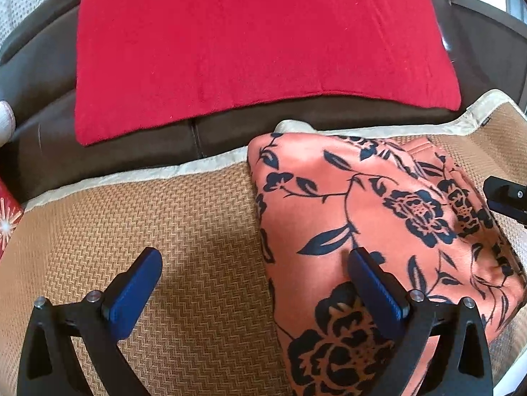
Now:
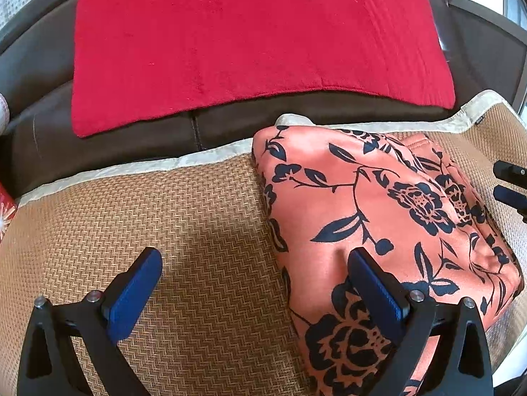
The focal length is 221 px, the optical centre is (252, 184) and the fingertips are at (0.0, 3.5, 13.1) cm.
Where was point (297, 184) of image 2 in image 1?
[287, 193]
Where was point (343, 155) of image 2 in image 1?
[338, 162]
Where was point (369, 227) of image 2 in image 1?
[359, 239]
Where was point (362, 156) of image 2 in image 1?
[358, 163]
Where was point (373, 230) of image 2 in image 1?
[364, 242]
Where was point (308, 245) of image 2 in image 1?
[295, 257]
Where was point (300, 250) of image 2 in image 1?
[286, 262]
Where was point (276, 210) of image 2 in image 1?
[265, 220]
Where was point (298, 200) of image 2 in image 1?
[287, 210]
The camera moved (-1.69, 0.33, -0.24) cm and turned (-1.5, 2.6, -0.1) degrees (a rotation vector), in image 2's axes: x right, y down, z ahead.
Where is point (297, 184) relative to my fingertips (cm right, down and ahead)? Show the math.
In image 1: (287, 193)
Lens distortion: small
With the camera's turn undone = (287, 193) rotated by (1.5, -2.6, 0.1) degrees = (277, 187)
Disparity in x = 277 − 297 = -20 px
Pixels from centre = 277 − 252 = 25 px
Depth = (focal length × move right − pixels from centre × move ahead) ÷ disparity = (221 × (-1.69) − 25 × (-0.24)) ÷ (-20) = (-373.49 − (-6)) ÷ (-20) = -367.49 ÷ (-20) = 18.4 cm
Right of the camera ≈ 3.9 cm
Down from the camera ≈ 0.0 cm
Offset = (right, down, depth) − fingertips = (3.9, 0.0, 18.4) − (0.0, 3.5, 13.1) = (3.9, -3.5, 5.3) cm
Between the fingers? no
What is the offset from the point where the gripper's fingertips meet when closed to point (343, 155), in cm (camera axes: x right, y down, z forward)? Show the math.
In image 1: (338, 162)
Lens distortion: too large to triangulate
Depth ≈ 20.7 cm
Right of the camera ≈ 9.2 cm
Down from the camera ≈ -3.0 cm
Offset = (right, down, depth) − fingertips = (9.2, -3.0, 20.7) − (0.0, 3.5, 13.1) = (9.2, -6.5, 7.6) cm
Between the fingers? no
